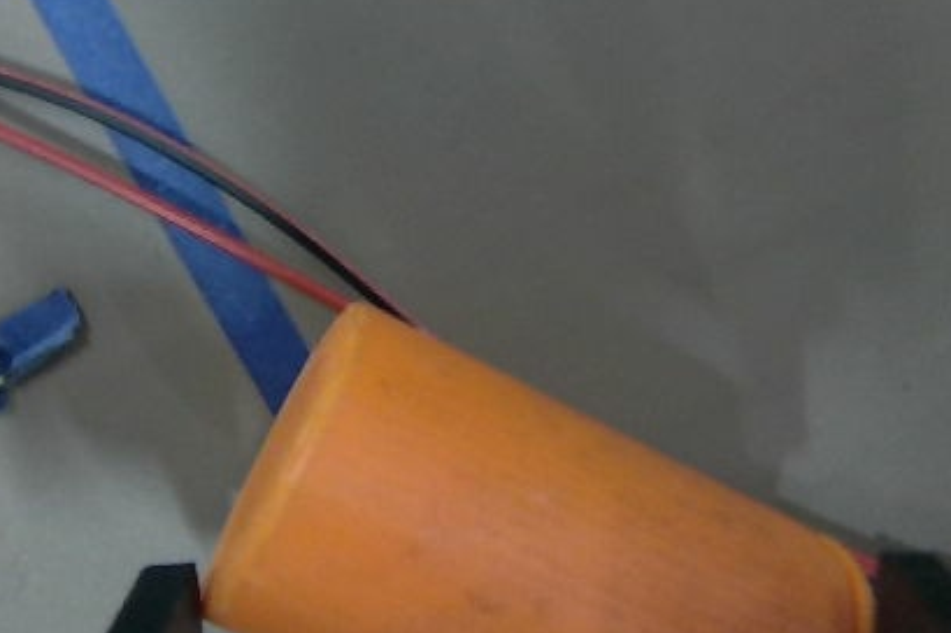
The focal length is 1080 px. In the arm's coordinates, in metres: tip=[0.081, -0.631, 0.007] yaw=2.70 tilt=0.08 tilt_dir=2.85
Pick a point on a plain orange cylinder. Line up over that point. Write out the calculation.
Plain orange cylinder: at (445, 538)
Going straight down, the gripper lands at: (527, 581)
Gap right in the image ≈ -0.015 m
Gap up in the image ≈ 0.024 m
Image right, in the arm's axes = (cos(yaw), sin(yaw)) = (cos(2.70), sin(2.70)) = (-0.904, 0.427)
Image up, in the arm's axes = (-sin(yaw), cos(yaw)) = (-0.427, -0.904)
Move = gap right × image right + gap up × image up = -0.015 × (-0.904, 0.427) + 0.024 × (-0.427, -0.904) = (0.003, -0.028) m
Target = tip + move = (0.081, -0.631) + (0.003, -0.028) = (0.084, -0.659) m
Length of the move = √(0.003² + (-0.028)²) = 0.028 m
Lined up before the move (within 0.02 m)? 0.028 ≥ 0.02, so no
